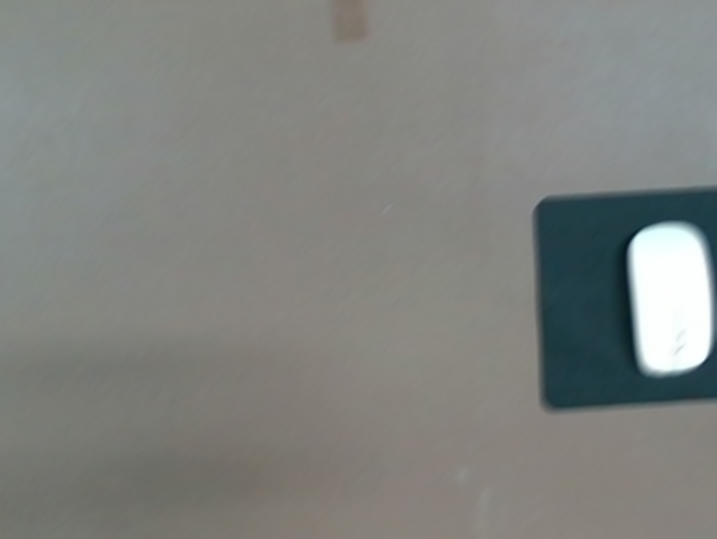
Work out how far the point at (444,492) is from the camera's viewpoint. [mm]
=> around 586 millimeters
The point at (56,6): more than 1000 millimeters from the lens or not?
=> no
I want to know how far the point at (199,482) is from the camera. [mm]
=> around 598 millimeters
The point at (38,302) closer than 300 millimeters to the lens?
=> no
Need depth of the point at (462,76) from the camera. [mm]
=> around 559 millimeters
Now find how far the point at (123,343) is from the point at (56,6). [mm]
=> around 245 millimeters
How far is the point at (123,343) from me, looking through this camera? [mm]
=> around 592 millimeters
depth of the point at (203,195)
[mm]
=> around 579 millimeters
